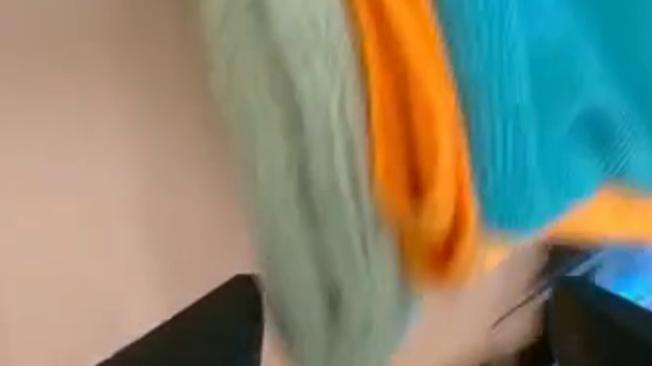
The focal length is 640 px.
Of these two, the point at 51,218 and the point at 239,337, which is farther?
the point at 51,218

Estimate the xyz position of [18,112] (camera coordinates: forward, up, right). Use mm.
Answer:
(188, 20, -87)

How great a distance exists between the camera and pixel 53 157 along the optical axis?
7.73 inches

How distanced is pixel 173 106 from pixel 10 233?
0.062 metres

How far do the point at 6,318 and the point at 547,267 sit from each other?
0.239 metres

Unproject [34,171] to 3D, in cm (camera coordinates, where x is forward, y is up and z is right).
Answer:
(19.5, 0.3, -8.6)

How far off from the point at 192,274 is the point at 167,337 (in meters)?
0.150

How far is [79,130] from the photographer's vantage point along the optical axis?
197mm

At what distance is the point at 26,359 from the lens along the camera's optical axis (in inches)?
8.33

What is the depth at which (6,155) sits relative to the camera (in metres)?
0.190

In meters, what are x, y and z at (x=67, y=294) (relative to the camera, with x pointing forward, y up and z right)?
(0.211, -0.036, -0.084)

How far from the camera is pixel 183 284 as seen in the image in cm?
23.0

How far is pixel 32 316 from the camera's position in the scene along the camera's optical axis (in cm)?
20.8

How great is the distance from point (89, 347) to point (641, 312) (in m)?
0.186

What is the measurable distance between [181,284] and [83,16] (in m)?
0.095

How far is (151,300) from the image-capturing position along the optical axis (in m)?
0.227

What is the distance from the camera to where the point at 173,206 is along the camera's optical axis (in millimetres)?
219

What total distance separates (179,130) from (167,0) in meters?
0.040

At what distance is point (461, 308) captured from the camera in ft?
0.975
